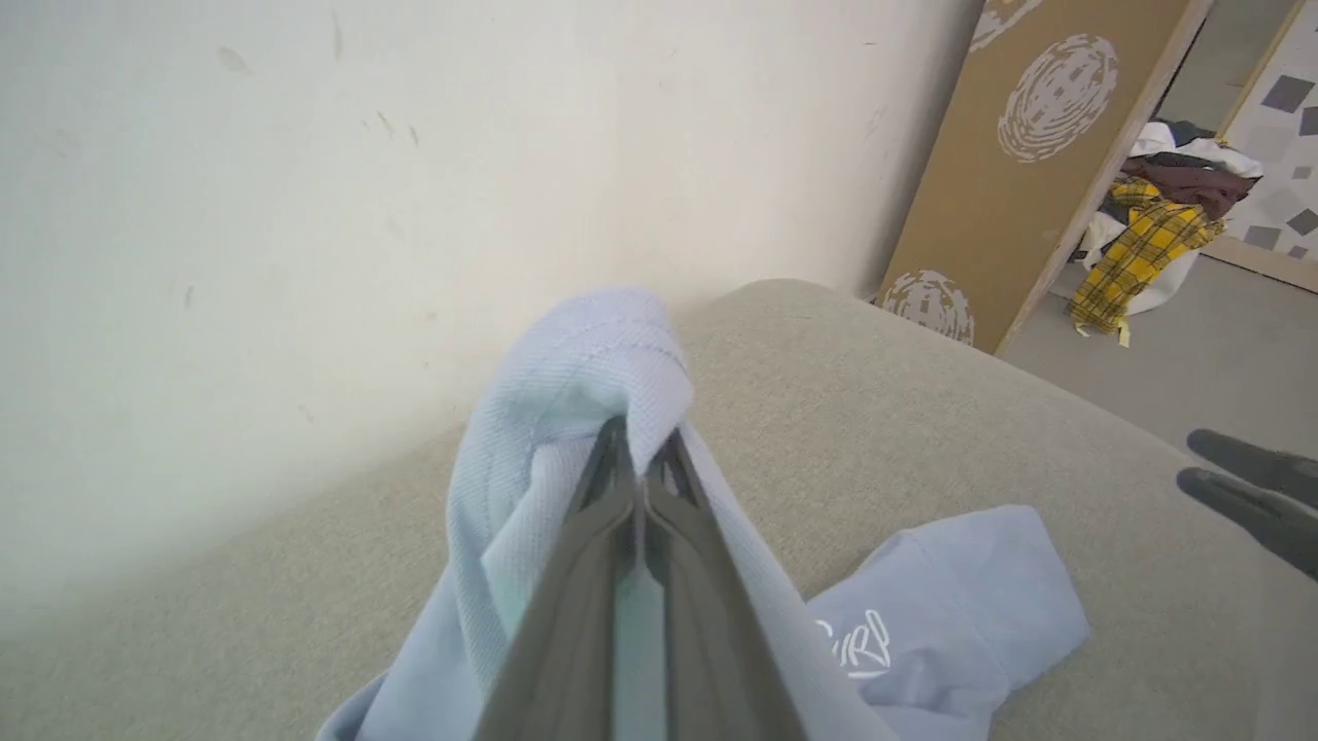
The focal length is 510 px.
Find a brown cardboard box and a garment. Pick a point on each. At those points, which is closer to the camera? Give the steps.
Brown cardboard box: pixel (1073, 60), depth ≈ 68.1 cm
Garment: pixel (954, 615), depth ≈ 25.6 cm
Comparison: 25.6 < 68.1
Answer: garment
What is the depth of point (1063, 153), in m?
0.757
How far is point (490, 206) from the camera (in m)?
0.445
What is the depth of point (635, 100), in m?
0.482
